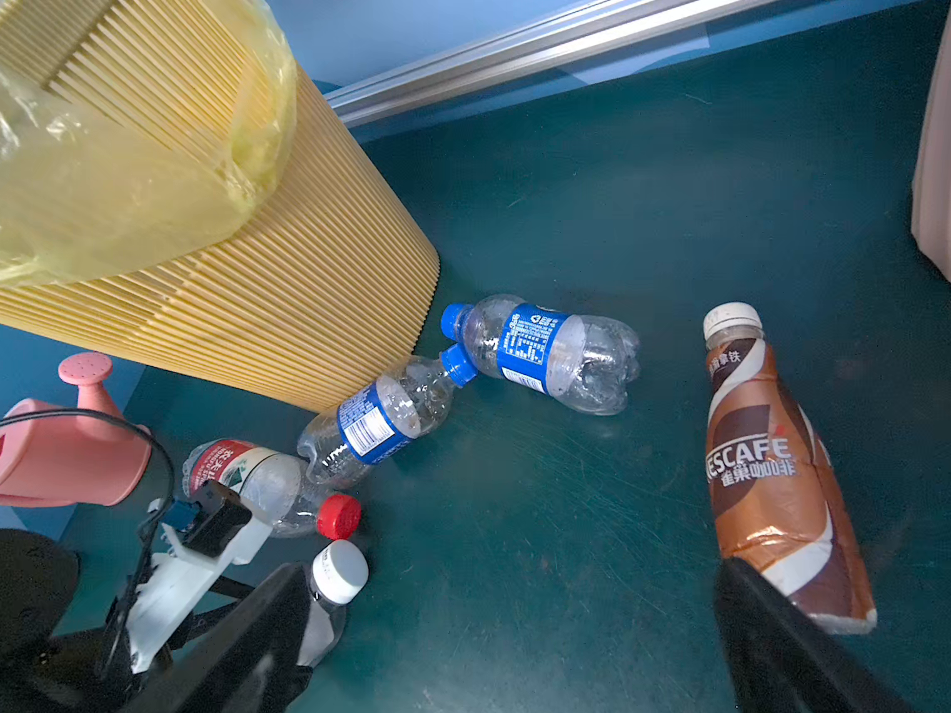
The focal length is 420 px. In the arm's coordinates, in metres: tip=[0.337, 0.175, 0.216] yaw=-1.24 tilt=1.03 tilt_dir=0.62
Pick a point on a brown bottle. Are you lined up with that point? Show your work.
Brown bottle: pixel (783, 524)
Spot straight below the gripper: (633, 587)
Error right in the picture ≈ 0.078 m
Error up in the picture ≈ 0.023 m
Picture right, in the arm's axes = (cos(yaw), sin(yaw)) = (cos(-1.24), sin(-1.24)) = (0.325, -0.946)
Picture up, in the arm's axes = (-sin(yaw), cos(yaw)) = (0.946, 0.325)
Move = error right × picture right + error up × picture up = 0.078 × (0.325, -0.946) + 0.023 × (0.946, 0.325) = (0.047, -0.066) m
Goal = tip + move = (0.337, 0.175) + (0.047, -0.066) = (0.384, 0.109) m
Length of the move = √(0.047² + (-0.066)²) = 0.081 m
Lined up (within 0.02 m)? 0.081 ≥ 0.02, so no
